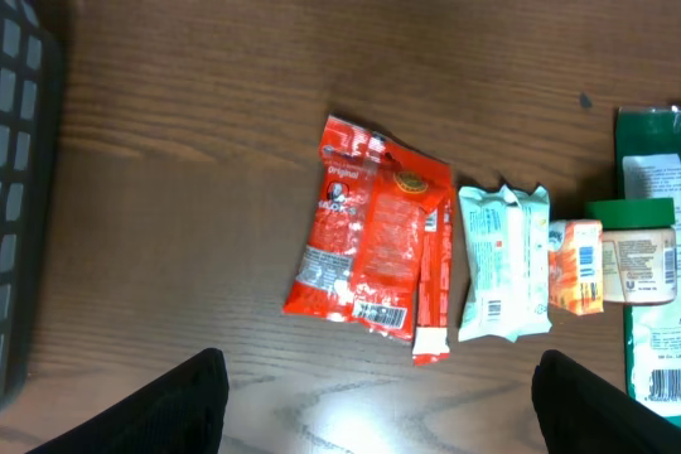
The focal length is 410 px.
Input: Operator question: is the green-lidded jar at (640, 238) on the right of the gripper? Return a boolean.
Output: true
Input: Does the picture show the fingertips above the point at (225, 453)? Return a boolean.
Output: True.
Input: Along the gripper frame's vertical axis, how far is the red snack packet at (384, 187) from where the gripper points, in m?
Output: The gripper should go 0.041 m down.
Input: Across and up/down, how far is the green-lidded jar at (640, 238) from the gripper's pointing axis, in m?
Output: It's 0.205 m right and 0.075 m down.
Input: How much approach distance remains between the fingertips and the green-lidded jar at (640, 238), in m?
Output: 0.211 m or so.
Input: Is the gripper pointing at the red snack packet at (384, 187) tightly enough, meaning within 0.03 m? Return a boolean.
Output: false
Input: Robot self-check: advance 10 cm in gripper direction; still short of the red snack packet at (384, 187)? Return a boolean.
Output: true
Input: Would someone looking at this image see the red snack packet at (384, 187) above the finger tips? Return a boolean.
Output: True.
